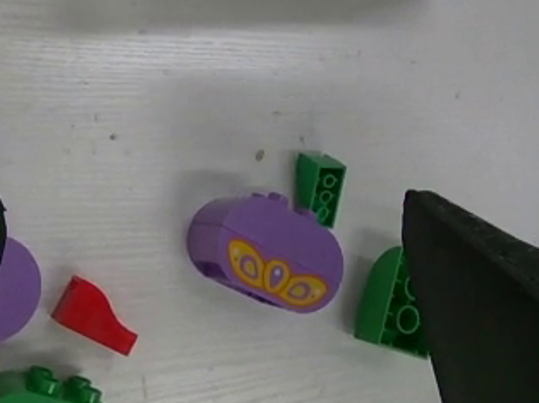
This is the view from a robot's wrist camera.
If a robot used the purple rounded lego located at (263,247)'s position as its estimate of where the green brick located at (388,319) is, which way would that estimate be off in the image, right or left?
Left.
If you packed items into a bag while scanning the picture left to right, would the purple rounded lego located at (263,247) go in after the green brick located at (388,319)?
No.
